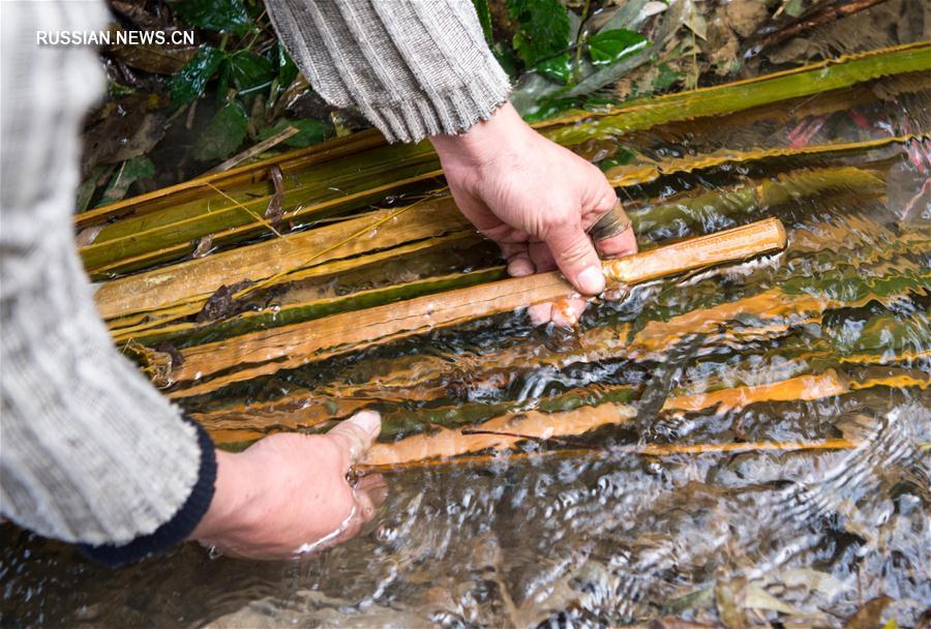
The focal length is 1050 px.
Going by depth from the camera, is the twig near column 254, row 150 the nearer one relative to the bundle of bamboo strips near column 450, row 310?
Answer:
no
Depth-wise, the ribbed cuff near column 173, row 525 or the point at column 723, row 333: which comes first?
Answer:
ribbed cuff near column 173, row 525
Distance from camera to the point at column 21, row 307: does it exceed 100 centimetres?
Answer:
no
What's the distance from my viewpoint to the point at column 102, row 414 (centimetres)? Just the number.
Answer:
56
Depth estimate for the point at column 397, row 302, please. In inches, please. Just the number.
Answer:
36
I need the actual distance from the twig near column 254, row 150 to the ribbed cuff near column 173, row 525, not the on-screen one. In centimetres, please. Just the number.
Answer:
51
